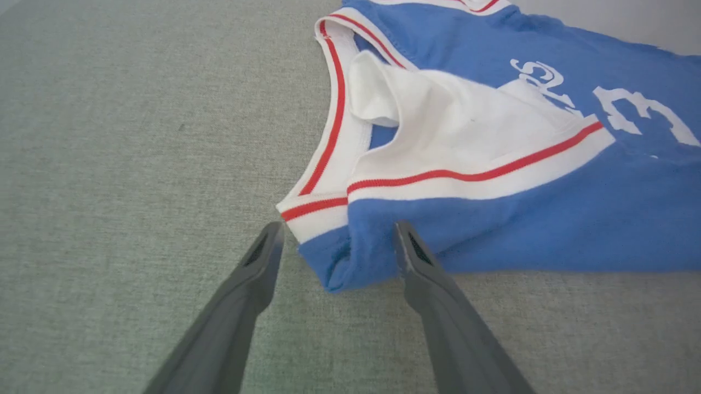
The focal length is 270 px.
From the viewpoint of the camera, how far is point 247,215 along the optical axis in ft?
0.420

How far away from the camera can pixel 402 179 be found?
0.123m

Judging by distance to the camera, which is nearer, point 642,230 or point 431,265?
point 431,265

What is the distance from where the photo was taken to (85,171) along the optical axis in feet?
0.436

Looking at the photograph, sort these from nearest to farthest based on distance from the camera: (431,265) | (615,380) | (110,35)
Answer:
(431,265)
(615,380)
(110,35)

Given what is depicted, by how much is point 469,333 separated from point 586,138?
0.142 meters

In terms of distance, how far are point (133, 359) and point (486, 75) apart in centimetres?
25.8

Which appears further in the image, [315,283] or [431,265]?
[315,283]

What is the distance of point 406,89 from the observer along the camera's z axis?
5.28 inches

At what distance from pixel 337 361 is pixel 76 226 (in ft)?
0.441

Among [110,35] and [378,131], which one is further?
[110,35]

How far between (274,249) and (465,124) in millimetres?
112

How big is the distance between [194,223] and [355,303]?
0.083 meters

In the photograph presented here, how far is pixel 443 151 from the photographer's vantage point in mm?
136

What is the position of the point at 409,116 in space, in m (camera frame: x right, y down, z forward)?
(0.030, -0.046, 0.132)

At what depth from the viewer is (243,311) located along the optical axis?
0.070 metres

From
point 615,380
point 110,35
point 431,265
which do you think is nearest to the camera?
point 431,265

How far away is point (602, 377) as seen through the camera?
111mm

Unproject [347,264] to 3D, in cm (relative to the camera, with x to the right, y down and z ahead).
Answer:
(-0.1, 2.3, 11.2)

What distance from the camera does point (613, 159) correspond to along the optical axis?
139 millimetres

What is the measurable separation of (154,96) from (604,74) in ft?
1.151

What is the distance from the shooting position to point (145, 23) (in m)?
0.202

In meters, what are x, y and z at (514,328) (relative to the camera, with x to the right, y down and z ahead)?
(0.074, 0.053, 0.117)
